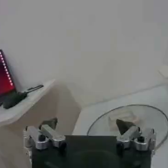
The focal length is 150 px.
The depth of point (89, 127) is 0.625 m.
The z-distance from the camera to point (16, 30) is 0.757 m.
Point (162, 73) and point (64, 59) sit about 0.511 m from each other.
